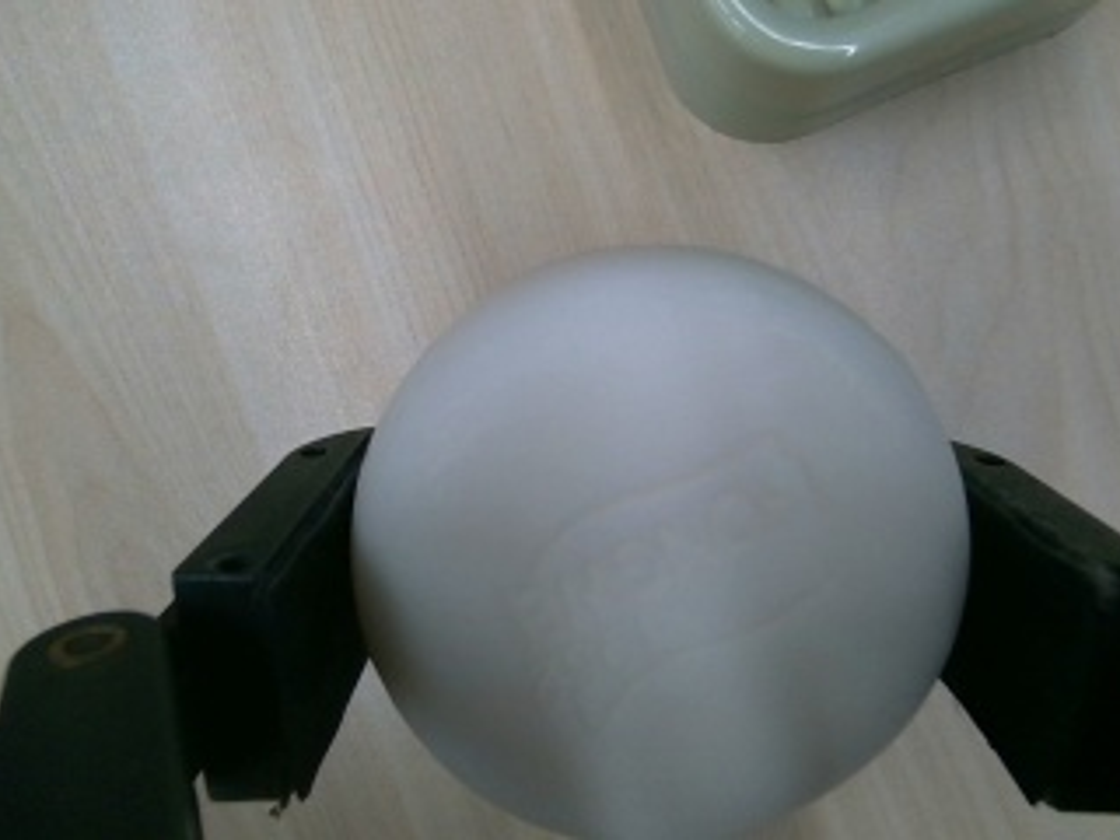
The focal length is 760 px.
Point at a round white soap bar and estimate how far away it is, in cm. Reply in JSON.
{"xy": [659, 526], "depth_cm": 6.6}
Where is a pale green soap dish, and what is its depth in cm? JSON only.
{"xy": [782, 64], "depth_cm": 11.0}
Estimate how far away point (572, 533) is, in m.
0.067
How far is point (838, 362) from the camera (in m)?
0.069
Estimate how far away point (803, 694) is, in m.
0.069
